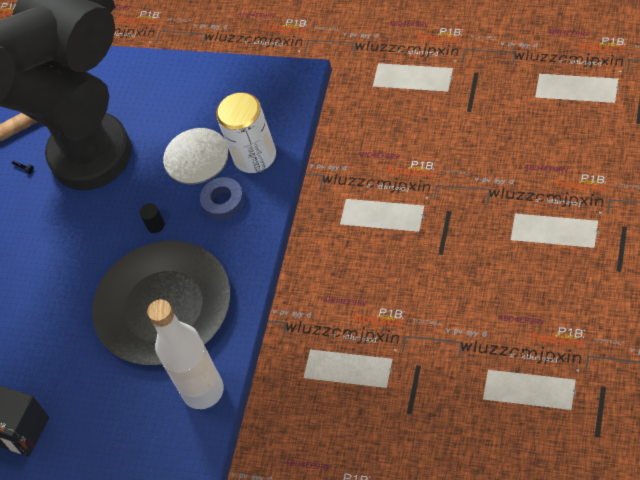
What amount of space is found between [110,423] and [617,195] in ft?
4.668

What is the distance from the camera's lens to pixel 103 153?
2321 millimetres

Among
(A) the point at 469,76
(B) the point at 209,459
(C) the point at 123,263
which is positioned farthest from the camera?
(A) the point at 469,76

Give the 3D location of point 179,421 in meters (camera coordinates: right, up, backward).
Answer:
(-0.193, -0.249, -2.102)

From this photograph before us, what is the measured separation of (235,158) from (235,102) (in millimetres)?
96

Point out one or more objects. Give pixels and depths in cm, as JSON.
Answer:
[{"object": "can", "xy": [246, 132], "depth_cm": 220.6}]

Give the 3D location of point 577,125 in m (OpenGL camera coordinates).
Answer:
(0.550, 0.244, -3.269)

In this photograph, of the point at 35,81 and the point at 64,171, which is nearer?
the point at 35,81

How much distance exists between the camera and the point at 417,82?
3.402 m

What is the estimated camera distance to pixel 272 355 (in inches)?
122.36

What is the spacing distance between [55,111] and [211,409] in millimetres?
479

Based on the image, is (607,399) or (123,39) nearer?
(607,399)

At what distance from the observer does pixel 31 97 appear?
2.125 metres

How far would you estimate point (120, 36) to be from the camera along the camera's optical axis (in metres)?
3.624

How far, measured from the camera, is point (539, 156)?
127.75 inches

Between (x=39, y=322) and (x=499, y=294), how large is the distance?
1.158 metres

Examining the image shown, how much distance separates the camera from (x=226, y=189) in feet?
7.468

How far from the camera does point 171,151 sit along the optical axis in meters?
2.340
